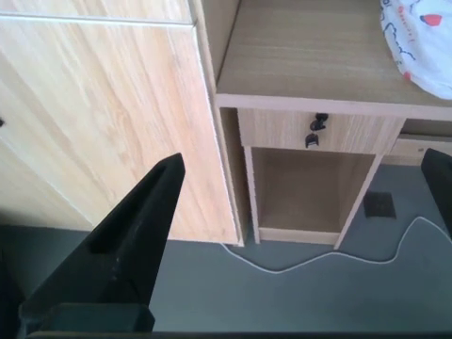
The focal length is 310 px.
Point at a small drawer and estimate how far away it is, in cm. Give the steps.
Location: (362, 135)
Opposite edges: (240, 126), (395, 136)
Span in the image = sqrt((395 - 240)^2 + (136 - 126)^2) = 155 px
True span: about 28.4 cm
Distance = focal length * true span / span in the image = 310 * 28.4 / 155 = 56.8 cm
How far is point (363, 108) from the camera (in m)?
0.493
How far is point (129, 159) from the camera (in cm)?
64.8
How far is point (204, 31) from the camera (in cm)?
42.7
